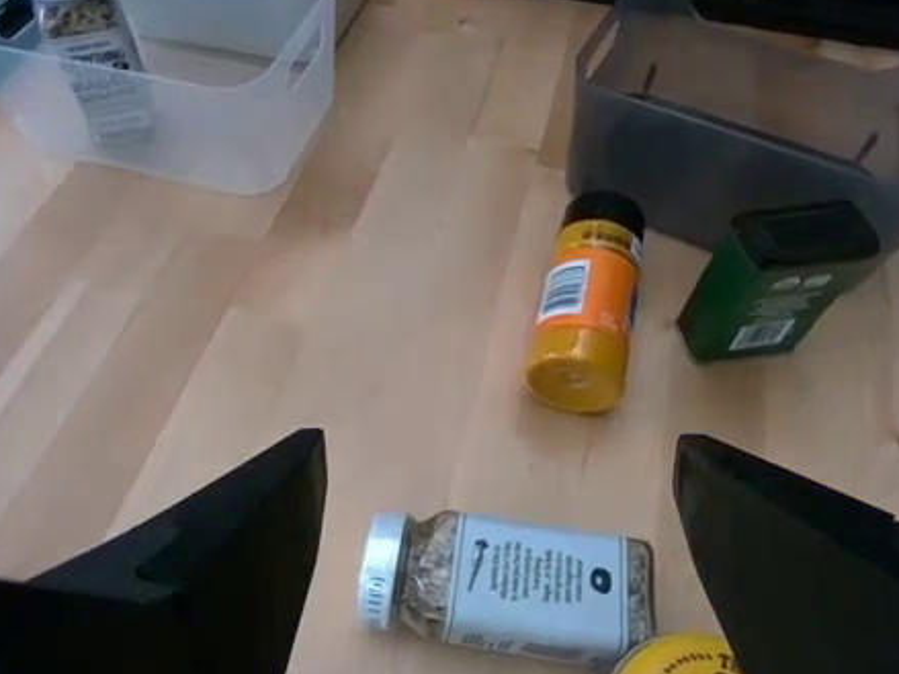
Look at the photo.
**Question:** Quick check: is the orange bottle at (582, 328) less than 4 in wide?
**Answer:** yes

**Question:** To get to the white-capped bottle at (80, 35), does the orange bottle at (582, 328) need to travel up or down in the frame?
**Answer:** up

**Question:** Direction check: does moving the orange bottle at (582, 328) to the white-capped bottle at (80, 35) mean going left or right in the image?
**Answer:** left

